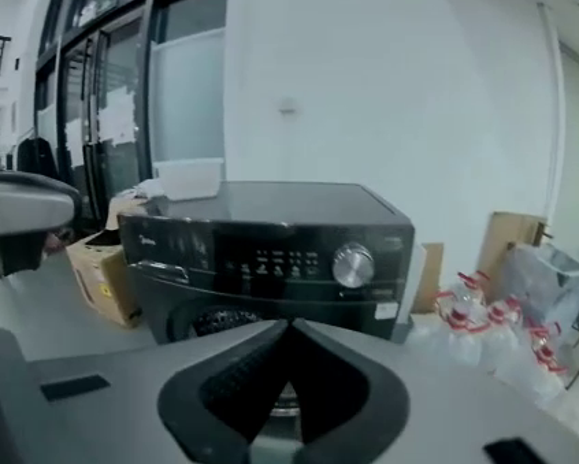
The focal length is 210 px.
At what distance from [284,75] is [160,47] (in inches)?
55.28

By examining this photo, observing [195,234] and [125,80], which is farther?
[125,80]

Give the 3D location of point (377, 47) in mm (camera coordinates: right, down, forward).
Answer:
(478, -1017, 840)

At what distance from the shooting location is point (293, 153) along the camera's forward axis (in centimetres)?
114.0

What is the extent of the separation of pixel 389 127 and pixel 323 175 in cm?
46.6

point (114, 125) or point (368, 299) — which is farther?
point (114, 125)

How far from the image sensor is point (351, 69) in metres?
0.92

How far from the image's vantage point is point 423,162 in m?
1.03

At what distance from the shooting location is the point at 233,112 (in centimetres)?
109.1

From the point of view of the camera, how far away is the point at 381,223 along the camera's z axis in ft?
1.00

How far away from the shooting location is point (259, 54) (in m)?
0.95

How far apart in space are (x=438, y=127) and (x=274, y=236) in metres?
1.24

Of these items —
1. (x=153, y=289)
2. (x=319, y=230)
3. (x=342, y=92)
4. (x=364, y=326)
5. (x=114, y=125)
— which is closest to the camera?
(x=319, y=230)

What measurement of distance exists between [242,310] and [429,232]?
1.26 meters

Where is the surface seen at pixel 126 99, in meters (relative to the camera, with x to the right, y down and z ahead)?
(-1.566, -1.239, 1.457)

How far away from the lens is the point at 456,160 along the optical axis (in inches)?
38.87

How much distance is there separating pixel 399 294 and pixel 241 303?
0.925 ft

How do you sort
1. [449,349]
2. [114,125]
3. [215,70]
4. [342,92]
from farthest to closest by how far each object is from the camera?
[114,125]
[215,70]
[342,92]
[449,349]

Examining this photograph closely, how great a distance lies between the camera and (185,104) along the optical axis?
1.46m

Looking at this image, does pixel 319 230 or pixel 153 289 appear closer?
pixel 319 230

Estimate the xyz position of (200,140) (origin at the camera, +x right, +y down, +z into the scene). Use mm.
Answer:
(-745, -756, 1555)

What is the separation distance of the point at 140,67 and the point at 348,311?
2.31m

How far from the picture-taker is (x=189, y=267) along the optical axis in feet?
1.19
